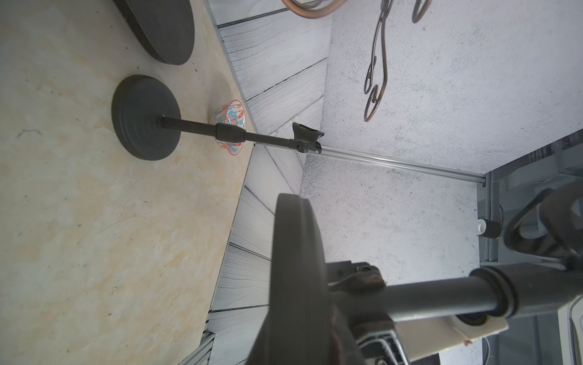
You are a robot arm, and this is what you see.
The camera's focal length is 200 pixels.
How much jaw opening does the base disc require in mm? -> 101
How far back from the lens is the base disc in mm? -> 288
